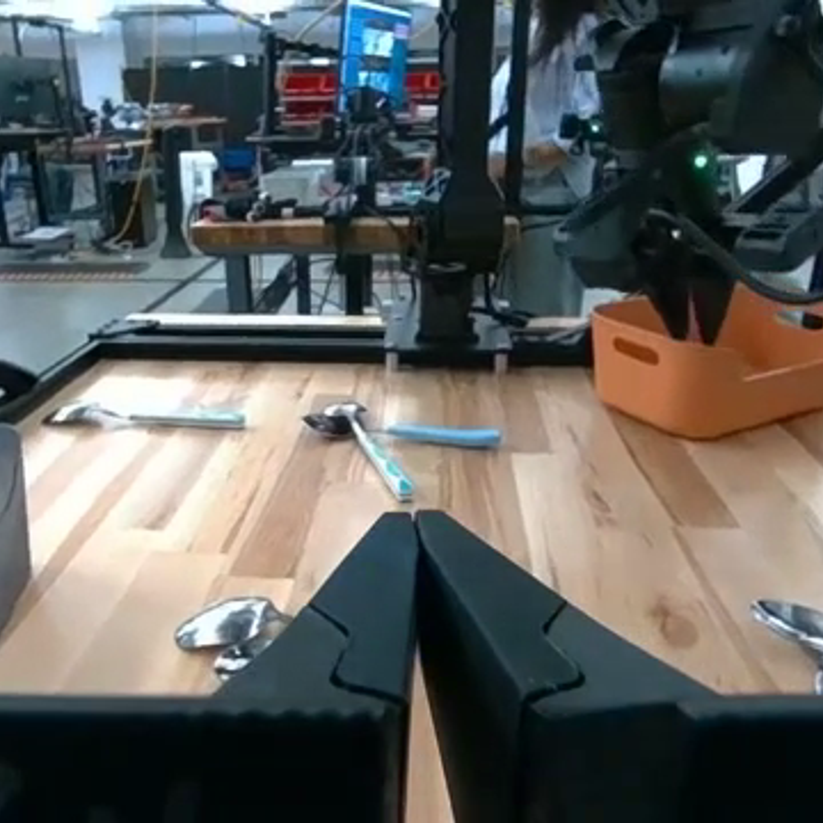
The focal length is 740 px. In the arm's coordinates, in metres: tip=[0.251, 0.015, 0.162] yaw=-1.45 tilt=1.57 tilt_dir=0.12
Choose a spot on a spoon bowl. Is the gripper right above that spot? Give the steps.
Spoon bowl: pixel (227, 627)
Spot straight below the gripper: below the image
Error right in the image ≈ -0.076 m
Error up in the image ≈ 0.209 m
Image right, in the arm's axes = (cos(yaw), sin(yaw)) = (cos(-1.45), sin(-1.45)) = (0.121, -0.993)
Image up, in the arm's axes = (-sin(yaw), cos(yaw)) = (0.993, 0.121)
Move = error right · image right + error up · image up = -0.076 · (0.121, -0.993) + 0.209 · (0.993, 0.121) = (0.198, 0.101) m
Goal = tip + move = (0.251, 0.015) + (0.198, 0.101) = (0.449, 0.116) m
Length of the move = √(0.198² + 0.101²) = 0.222 m
Lined up (within 0.02 m)? 0.222 ≥ 0.02, so no
